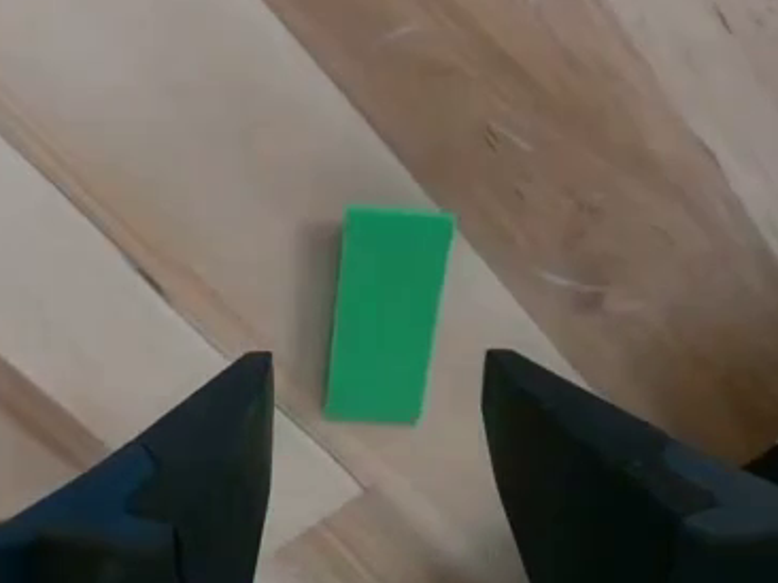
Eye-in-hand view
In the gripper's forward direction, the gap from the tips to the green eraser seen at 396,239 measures 1 inch.
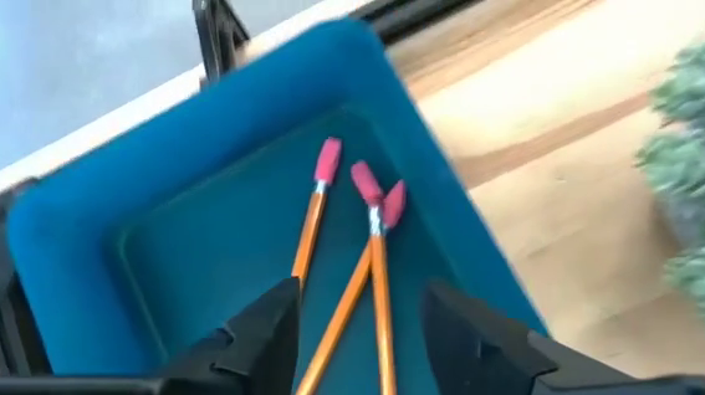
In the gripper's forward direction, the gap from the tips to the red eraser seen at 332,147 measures 5 inches.
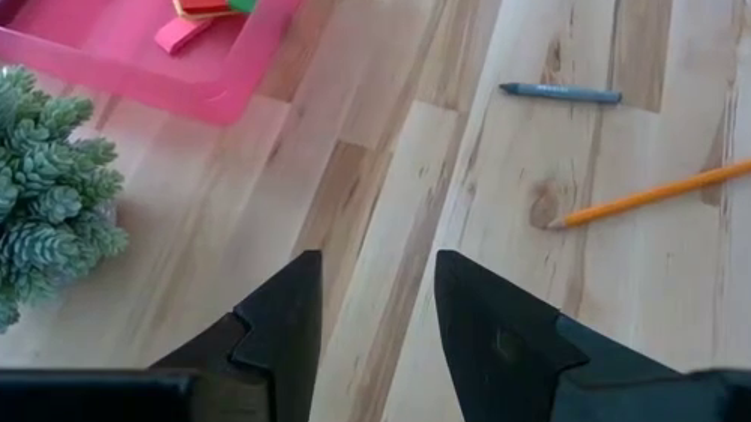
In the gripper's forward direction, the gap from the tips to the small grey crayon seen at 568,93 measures 11 inches.
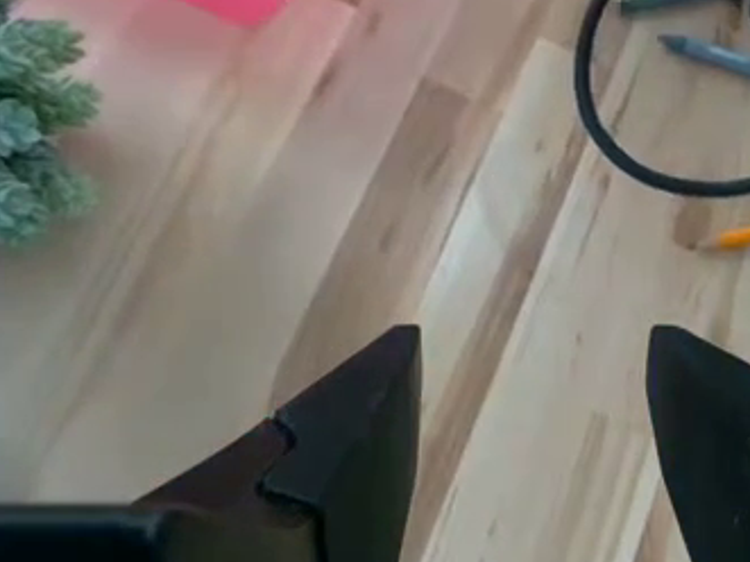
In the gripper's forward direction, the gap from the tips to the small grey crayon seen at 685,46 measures 12 inches.
